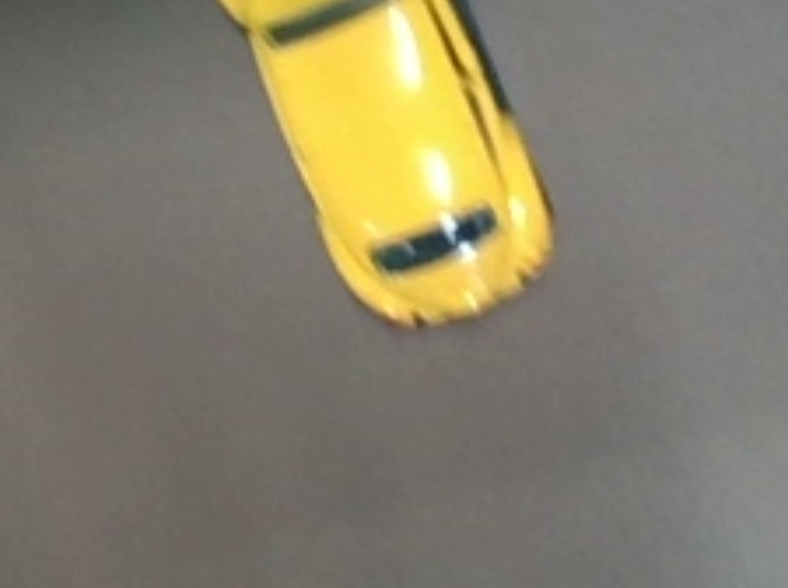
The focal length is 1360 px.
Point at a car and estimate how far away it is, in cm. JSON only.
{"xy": [372, 68], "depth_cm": 26.8}
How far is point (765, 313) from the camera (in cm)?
29.9
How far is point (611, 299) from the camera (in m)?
0.302
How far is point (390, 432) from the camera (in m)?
0.315
